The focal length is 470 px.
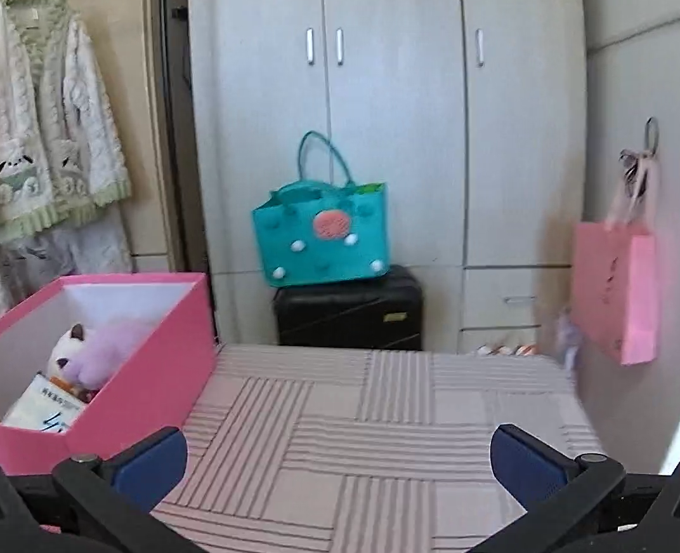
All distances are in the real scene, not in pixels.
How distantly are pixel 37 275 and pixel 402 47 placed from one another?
4.536ft

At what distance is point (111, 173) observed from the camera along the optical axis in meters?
1.181

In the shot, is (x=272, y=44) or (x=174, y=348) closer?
(x=174, y=348)

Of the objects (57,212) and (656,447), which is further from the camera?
(57,212)

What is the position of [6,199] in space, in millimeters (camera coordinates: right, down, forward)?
(-776, -202, 901)

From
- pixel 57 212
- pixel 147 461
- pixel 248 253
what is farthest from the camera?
pixel 248 253

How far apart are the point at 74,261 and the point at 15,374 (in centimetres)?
101.7

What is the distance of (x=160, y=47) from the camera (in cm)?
125.9

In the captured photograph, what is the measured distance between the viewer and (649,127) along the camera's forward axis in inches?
32.64

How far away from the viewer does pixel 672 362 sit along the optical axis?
28.84 inches

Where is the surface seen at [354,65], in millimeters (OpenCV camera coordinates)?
(38, -535, 1117)

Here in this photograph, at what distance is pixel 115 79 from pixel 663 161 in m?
1.437

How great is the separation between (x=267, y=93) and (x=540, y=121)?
71.7 centimetres

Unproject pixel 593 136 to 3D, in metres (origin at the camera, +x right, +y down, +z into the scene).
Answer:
(0.696, -0.403, 1.140)

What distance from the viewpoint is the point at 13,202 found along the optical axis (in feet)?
3.006

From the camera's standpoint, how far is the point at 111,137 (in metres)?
1.173

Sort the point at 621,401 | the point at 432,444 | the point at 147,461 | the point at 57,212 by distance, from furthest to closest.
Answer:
1. the point at 57,212
2. the point at 621,401
3. the point at 432,444
4. the point at 147,461

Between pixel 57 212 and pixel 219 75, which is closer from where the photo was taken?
pixel 57 212

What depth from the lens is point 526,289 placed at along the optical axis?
4.255 feet

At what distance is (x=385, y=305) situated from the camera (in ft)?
3.547

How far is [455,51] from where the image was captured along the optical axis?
3.582 feet

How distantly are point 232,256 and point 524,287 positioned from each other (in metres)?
0.831

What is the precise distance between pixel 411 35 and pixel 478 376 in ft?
3.059
